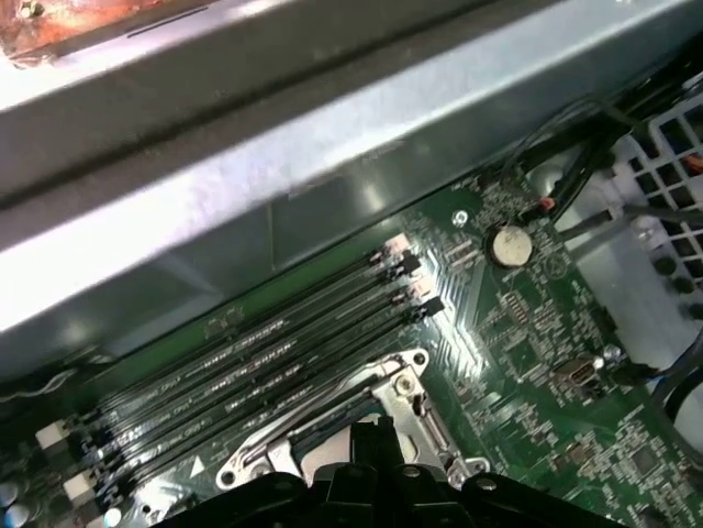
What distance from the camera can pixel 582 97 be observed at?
18.1cm

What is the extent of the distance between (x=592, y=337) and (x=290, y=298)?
149 millimetres

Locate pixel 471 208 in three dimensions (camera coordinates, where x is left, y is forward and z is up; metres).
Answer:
(-0.060, 0.212, 0.029)

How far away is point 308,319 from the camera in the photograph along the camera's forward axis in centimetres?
18.9

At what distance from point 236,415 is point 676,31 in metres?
0.224

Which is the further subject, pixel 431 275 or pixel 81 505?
pixel 431 275

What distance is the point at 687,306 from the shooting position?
241 mm

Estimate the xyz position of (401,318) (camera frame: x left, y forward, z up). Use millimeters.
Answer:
(-23, 195, -22)

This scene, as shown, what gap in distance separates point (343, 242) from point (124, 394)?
0.354 ft

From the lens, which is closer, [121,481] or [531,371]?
[121,481]

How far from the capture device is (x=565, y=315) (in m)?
0.213

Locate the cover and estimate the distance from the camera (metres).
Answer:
[386,385], 0.187 metres

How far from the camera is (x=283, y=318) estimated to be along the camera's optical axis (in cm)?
18.7

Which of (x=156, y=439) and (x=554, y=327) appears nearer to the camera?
(x=156, y=439)

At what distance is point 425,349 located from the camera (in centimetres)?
19.8

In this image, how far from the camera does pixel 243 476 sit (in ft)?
0.576

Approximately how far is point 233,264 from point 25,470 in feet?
0.411

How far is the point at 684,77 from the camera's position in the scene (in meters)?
0.223
